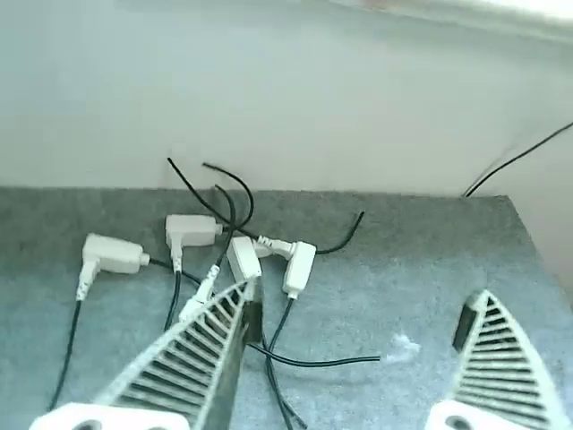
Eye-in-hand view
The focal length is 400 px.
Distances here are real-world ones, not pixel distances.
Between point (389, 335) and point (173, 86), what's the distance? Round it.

Roughly 32 centimetres in a straight line.

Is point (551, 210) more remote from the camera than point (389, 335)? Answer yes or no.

Yes.

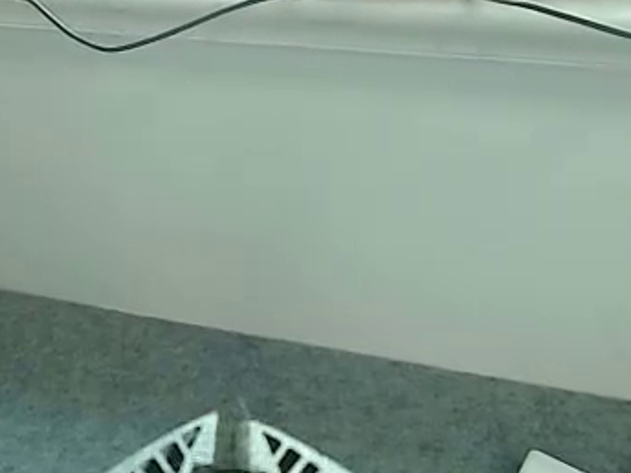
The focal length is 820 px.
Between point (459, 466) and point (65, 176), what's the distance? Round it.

Roughly 32 centimetres in a straight line.

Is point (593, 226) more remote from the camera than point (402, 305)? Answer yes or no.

No.

